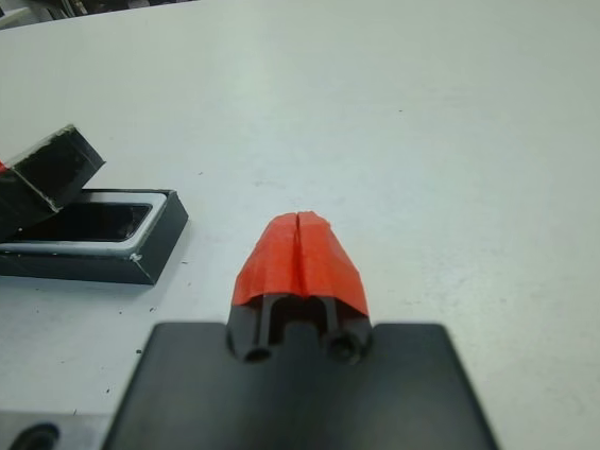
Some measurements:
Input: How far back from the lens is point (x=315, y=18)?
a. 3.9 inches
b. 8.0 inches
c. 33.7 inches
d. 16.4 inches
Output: d
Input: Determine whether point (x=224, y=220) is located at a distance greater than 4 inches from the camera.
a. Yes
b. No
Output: a
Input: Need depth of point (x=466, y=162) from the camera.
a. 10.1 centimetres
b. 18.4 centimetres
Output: b
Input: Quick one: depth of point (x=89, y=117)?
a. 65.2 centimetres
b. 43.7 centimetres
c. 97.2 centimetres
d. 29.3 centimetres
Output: d
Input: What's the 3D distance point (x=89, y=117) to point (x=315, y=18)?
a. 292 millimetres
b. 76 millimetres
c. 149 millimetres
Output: a
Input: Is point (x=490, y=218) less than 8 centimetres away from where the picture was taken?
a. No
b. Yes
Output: a
